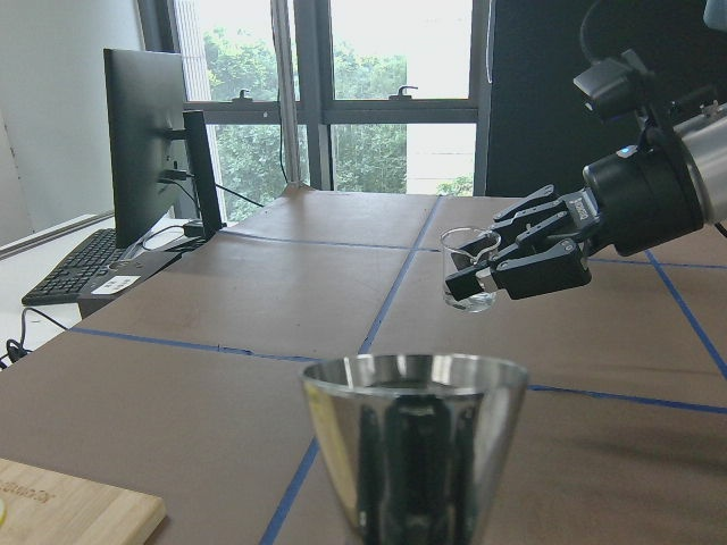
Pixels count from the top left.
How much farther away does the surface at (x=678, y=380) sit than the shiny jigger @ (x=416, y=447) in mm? approx. 353 millimeters
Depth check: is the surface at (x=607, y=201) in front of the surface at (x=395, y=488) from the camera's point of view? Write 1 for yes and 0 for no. 0
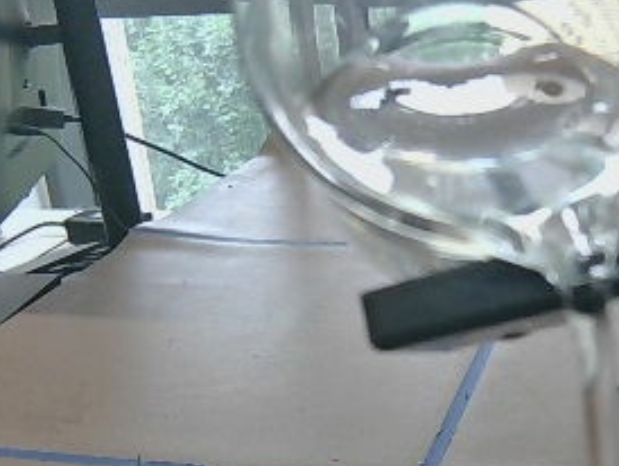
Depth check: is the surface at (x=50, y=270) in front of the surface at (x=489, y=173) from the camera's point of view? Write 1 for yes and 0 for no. 0
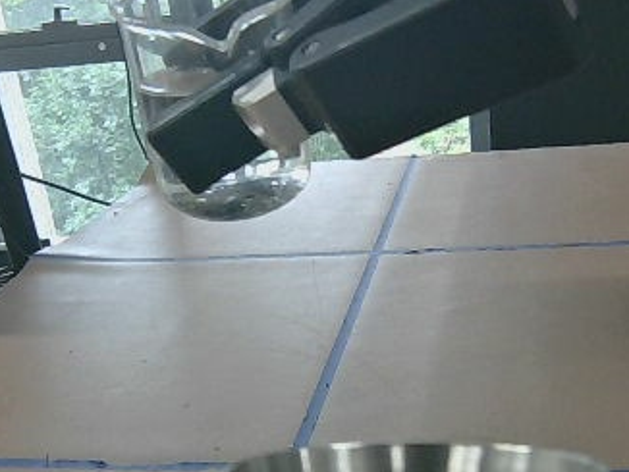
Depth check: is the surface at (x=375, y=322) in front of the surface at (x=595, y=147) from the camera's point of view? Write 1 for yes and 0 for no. 1
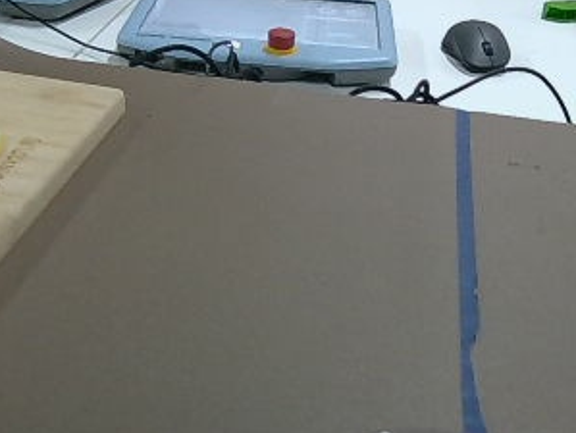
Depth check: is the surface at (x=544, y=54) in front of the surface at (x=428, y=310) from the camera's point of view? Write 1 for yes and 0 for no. 0
